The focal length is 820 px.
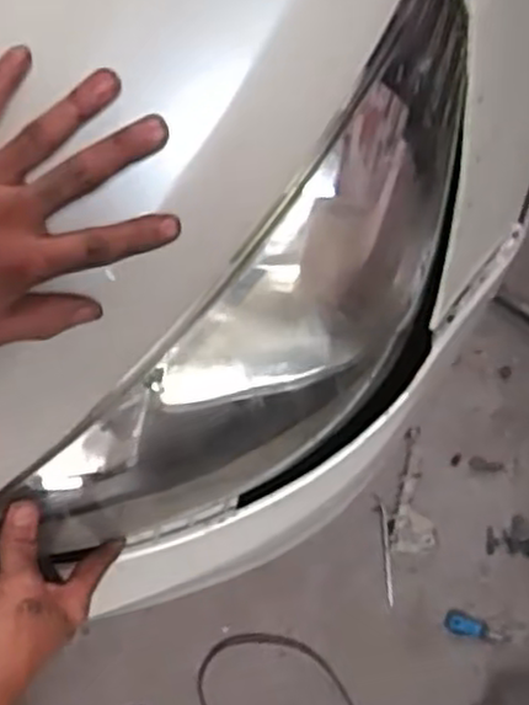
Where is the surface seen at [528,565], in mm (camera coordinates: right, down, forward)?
(400, 323, 1232)

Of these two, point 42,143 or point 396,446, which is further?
point 396,446

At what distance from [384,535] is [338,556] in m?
0.076

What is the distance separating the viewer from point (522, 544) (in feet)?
4.070

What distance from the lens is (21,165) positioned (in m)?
0.437

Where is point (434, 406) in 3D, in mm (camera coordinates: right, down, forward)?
(269, 87, 1301)

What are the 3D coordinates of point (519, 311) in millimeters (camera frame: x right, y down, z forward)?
(400, -62, 1301)

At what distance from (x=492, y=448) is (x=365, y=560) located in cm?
26.6

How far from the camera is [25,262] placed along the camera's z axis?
0.436m

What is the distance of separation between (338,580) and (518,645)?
28.4 cm

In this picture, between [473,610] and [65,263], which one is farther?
[473,610]

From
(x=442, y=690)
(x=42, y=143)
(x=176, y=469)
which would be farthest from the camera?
(x=442, y=690)

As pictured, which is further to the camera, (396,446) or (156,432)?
(396,446)

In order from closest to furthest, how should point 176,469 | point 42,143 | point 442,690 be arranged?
point 42,143 < point 176,469 < point 442,690

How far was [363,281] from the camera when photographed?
56.0cm

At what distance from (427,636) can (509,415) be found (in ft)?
1.204

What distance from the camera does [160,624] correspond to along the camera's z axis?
121.7cm

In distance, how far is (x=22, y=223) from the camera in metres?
0.436

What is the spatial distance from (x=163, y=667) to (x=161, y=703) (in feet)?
0.167

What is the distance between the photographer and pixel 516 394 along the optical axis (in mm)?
1309

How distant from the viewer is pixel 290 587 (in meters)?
1.223

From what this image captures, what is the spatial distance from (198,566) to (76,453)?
138mm

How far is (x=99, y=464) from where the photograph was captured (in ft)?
2.130
